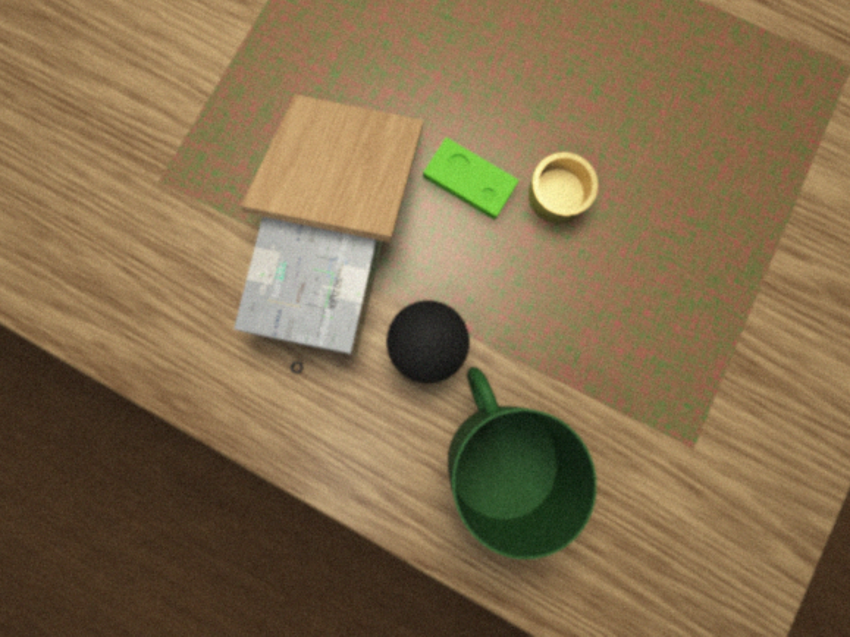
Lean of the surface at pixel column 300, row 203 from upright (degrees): 64
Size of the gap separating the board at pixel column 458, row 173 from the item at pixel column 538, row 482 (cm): 14
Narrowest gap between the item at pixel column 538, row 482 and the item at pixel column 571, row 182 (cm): 15
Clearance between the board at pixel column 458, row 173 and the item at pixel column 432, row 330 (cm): 9
